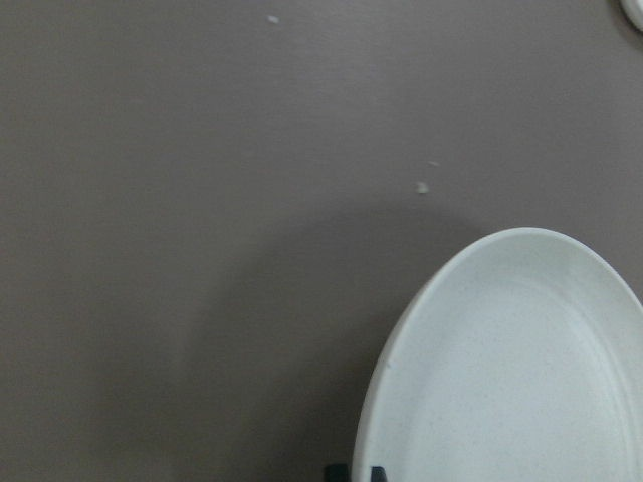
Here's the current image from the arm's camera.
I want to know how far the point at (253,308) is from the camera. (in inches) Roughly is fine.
Around 7 inches.
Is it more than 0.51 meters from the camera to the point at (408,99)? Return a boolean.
false
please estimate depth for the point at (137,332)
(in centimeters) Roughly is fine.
Approximately 16 centimeters.
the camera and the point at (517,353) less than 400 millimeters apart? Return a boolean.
true
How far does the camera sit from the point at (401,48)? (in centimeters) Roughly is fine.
Roughly 23 centimeters.
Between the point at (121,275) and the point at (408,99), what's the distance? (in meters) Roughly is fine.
It comes to 0.16 meters.
